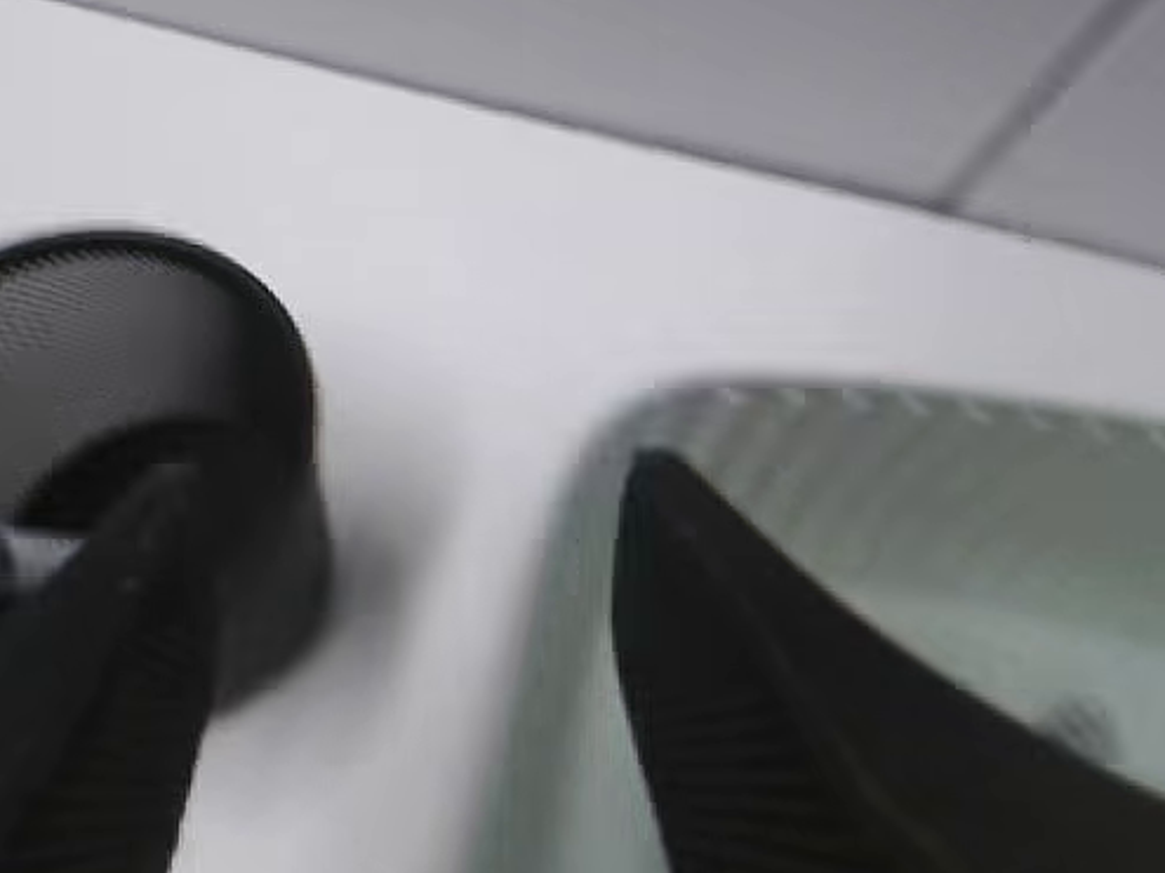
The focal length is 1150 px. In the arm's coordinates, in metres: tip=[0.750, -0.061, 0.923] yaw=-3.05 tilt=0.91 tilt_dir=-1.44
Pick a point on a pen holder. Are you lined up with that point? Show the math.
Pen holder: pixel (64, 424)
Spot straight below the gripper: (445, 746)
Error right in the image ~ -0.083 m
Error up in the image ~ 0.065 m
Image right, in the arm's axes = (cos(yaw), sin(yaw)) = (cos(-3.05), sin(-3.05)) = (-0.996, -0.091)
Image up, in the arm's axes = (-sin(yaw), cos(yaw)) = (0.091, -0.996)
Move = error right * image right + error up * image up = -0.083 * (-0.996, -0.091) + 0.065 * (0.091, -0.996) = (0.089, -0.057) m
New position = tip + move = (0.750, -0.061) + (0.089, -0.057) = (0.839, -0.118) m
Distance to move = sqrt(0.089**2 + (-0.057)**2) = 0.106 m
Lined up (within 0.02 m)? 0.106 >= 0.02, so no
